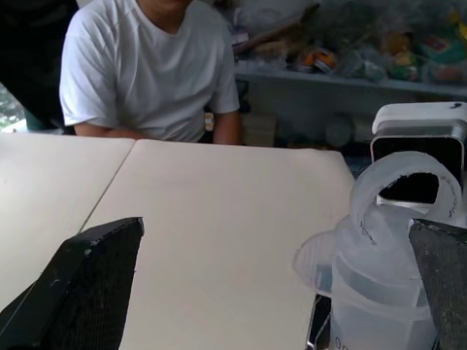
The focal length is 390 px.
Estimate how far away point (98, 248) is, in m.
0.076
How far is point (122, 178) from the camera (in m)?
0.601
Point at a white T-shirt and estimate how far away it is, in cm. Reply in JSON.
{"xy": [150, 60], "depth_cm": 94.7}
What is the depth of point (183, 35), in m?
0.963
